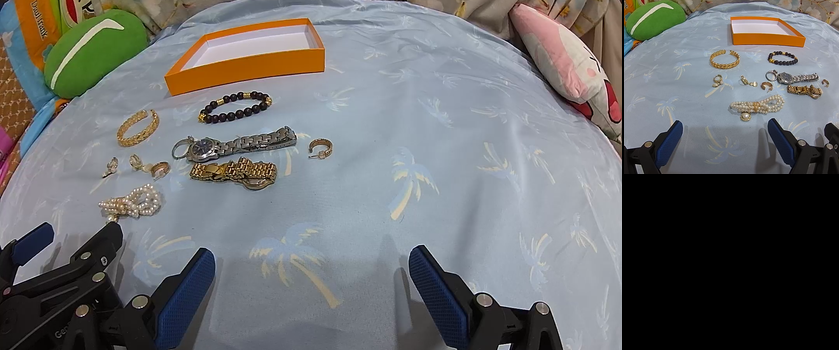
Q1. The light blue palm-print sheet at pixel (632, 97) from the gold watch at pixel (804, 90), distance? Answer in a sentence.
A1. The 3D distance between the light blue palm-print sheet at pixel (632, 97) and the gold watch at pixel (804, 90) comes to 32.0cm.

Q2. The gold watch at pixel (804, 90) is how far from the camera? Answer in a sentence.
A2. The picture puts the gold watch at pixel (804, 90) at a depth of 15.1cm.

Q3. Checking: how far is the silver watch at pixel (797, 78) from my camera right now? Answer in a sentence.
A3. The scene depth at the silver watch at pixel (797, 78) is 17.3cm.

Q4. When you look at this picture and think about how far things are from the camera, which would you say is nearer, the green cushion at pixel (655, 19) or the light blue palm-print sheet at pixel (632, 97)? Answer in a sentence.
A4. Checking the green cushion at pixel (655, 19) against the light blue palm-print sheet at pixel (632, 97), the one with less depth is the light blue palm-print sheet.

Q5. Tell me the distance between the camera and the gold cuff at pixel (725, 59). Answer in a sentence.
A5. The z-distance from the camera to the gold cuff at pixel (725, 59) is 22.3cm.

